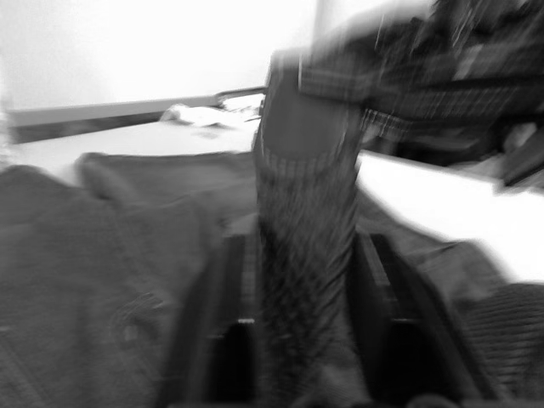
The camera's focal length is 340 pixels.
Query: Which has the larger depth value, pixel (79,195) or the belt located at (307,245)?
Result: Pixel (79,195)
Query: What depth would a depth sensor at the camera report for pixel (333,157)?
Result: ~0.075 m
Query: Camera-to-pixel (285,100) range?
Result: ~0.081 m
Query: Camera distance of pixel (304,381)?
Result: ~0.088 m
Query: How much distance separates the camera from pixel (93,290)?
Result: ~0.207 m
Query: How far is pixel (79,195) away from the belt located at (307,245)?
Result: ~0.294 m
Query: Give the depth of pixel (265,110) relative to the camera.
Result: ~0.084 m
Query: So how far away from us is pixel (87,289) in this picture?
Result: ~0.208 m
